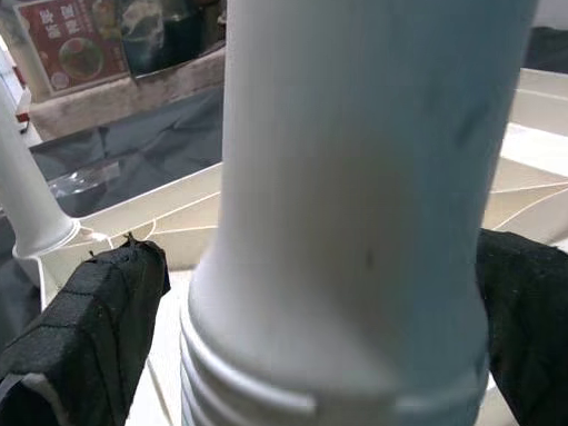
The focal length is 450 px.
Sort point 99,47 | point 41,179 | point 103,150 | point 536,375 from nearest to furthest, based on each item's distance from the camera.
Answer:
1. point 536,375
2. point 41,179
3. point 103,150
4. point 99,47

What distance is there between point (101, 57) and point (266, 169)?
104.7 cm

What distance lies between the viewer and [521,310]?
0.076 meters

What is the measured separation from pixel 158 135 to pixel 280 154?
1.968ft

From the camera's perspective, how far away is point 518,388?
3.04 inches

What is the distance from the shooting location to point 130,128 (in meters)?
0.674

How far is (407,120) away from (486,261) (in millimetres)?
47

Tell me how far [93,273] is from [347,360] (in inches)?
1.83

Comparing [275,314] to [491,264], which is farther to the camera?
[491,264]

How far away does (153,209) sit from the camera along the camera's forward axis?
15.22 inches

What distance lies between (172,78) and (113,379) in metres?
1.013

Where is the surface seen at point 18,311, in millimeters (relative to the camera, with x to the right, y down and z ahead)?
(-209, 78, 348)

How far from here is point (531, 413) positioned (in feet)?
0.244

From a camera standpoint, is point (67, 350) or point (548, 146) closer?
point (67, 350)

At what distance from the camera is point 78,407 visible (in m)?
0.064

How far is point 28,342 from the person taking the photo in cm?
6.3

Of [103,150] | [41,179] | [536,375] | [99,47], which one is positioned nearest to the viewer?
[536,375]

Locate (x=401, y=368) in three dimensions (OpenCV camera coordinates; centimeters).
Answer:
(1.6, 2.1, 6.2)

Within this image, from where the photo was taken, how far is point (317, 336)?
0.061 m

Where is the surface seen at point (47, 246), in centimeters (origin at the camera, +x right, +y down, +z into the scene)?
(-18.6, 2.6, 34.8)

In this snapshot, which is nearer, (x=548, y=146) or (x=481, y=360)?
(x=481, y=360)

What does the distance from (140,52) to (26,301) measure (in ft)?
2.466

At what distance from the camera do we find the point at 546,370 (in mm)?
71
